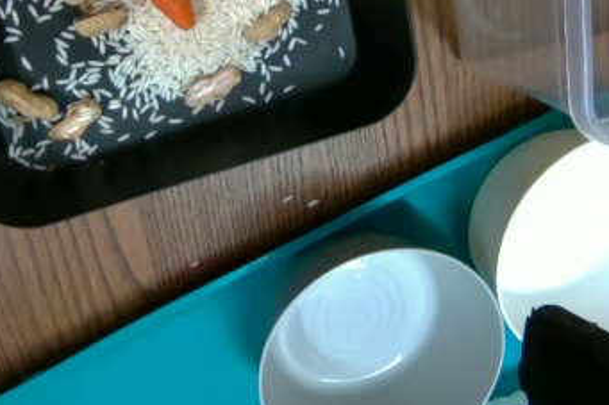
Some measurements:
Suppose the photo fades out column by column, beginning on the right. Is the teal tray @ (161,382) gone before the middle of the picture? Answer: no
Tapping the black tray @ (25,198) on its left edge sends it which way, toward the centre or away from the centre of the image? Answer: toward the centre
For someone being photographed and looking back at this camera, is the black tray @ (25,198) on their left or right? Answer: right
